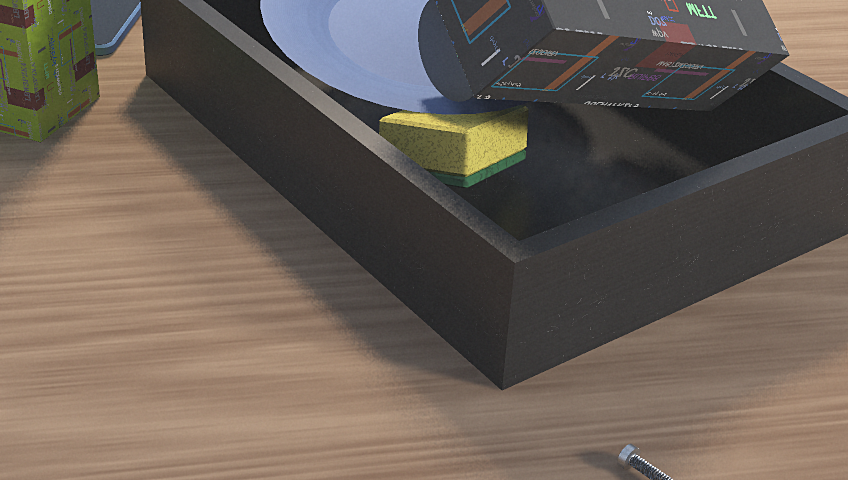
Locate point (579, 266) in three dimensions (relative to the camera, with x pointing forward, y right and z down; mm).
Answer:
(640, 73, 12)

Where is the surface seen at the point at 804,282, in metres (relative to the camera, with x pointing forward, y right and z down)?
(0.738, 0.207, 0.023)

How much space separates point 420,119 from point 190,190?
14.3cm

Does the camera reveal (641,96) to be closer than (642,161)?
Yes

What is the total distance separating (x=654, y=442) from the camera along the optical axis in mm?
627

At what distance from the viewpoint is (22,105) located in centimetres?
81.2

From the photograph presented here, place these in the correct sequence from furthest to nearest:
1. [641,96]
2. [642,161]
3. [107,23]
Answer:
[107,23] > [642,161] > [641,96]

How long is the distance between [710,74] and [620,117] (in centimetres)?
13.5

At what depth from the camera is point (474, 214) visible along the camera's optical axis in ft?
2.104

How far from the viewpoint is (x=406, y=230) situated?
68.1cm

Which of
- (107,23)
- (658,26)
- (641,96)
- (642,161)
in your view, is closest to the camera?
(658,26)

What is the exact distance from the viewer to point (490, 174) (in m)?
0.766

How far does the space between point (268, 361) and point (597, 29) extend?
8.86 inches

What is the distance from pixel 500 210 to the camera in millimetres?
778

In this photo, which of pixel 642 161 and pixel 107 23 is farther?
pixel 107 23

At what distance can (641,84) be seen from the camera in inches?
28.45

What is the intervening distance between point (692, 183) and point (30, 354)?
335mm

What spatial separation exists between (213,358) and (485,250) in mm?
146

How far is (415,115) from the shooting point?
2.500 ft

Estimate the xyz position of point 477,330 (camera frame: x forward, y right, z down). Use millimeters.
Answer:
(654, 26, 44)

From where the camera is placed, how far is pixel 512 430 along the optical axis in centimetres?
62.9

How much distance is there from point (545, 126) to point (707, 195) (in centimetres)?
20.3
